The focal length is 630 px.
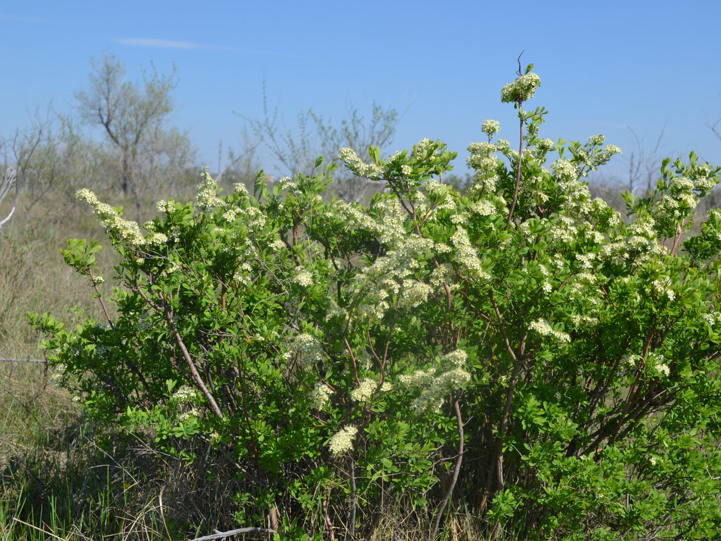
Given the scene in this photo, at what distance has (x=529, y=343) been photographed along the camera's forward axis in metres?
2.76

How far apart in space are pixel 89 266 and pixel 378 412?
1.33 meters

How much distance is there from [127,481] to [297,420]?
1414mm

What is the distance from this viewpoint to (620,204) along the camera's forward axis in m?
22.3

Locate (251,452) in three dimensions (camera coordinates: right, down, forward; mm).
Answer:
(-470, 783, 2715)

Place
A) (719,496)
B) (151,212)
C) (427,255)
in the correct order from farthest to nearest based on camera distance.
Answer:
(151,212) → (719,496) → (427,255)

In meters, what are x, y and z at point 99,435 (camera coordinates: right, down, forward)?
(-1.44, 0.91, 3.51)

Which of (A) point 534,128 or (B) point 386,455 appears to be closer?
(B) point 386,455

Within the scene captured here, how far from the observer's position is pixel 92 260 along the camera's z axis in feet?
8.46

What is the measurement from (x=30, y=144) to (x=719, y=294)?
31.6 feet

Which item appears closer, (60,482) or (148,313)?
(148,313)

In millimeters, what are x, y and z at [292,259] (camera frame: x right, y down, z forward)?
(-332, -55, 3105)

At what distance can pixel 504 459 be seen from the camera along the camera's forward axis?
3070mm

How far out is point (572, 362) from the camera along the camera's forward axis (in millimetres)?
2691

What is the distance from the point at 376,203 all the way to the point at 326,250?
0.38 m

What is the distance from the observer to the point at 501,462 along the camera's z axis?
2.85m

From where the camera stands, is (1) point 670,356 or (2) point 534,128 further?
(2) point 534,128

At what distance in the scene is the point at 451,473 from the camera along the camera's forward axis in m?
2.96

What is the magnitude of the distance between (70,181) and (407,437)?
14.3m

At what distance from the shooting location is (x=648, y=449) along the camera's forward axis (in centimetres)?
277

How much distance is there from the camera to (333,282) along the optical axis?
2.81 m

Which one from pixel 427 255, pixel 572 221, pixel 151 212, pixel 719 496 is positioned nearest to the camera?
pixel 427 255

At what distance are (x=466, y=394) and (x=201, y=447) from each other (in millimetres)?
1357
